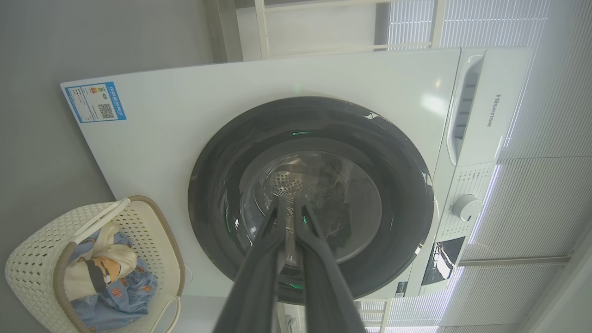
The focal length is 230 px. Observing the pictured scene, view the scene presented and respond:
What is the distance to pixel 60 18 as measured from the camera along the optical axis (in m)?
0.409

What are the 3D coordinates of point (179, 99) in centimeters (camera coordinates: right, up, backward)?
(-20.5, 13.8, -39.4)

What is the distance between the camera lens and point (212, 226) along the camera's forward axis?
18.57 inches

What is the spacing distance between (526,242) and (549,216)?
285 mm

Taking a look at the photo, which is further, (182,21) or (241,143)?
(182,21)

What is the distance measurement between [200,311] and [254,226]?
0.634m

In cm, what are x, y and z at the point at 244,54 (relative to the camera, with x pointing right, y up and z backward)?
(-26.7, 64.0, -116.1)

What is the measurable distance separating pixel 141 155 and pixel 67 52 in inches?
10.08

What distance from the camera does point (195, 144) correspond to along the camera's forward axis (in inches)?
16.96

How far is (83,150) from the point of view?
460 mm

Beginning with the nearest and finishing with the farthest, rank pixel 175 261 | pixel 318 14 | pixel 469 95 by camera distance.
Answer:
1. pixel 469 95
2. pixel 175 261
3. pixel 318 14

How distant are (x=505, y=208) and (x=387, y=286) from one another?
1.682m

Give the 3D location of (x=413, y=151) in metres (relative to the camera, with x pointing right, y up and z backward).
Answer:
(0.199, 0.046, -0.384)

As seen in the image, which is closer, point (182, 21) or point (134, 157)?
point (134, 157)

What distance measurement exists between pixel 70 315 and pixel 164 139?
0.990 feet

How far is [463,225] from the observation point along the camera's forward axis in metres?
0.505

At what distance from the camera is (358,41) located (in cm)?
112.1

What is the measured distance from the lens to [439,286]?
594mm

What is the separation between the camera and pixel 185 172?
18.17 inches

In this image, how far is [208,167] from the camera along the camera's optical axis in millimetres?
416

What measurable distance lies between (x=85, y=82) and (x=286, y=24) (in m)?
0.983

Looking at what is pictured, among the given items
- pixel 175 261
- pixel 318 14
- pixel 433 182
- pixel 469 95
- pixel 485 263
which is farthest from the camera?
pixel 485 263

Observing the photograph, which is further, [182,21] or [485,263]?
[485,263]
